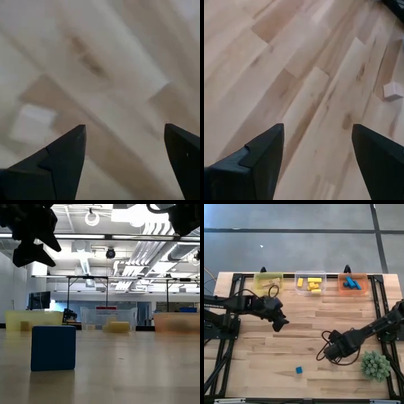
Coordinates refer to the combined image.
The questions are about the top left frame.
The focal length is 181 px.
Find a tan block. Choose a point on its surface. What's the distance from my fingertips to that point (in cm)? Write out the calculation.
Where the fingertips would meet: pixel (127, 131), depth: about 10.9 cm
Tan block: pixel (31, 123), depth: about 19.2 cm
Ahead = object depth - fingertip depth = 19.2 - 10.9 = 8.3 cm
Right of the fingertips: about -9.4 cm
Down from the fingertips: about 0.6 cm
Total distance = sqrt(ahead^2 + right^2 + down^2) = sqrt(8.3^2 + (-9.4)^2 + 0.6^2) = 12.6 cm
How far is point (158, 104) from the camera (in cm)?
21.2
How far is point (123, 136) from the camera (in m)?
0.215
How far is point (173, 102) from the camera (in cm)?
21.5
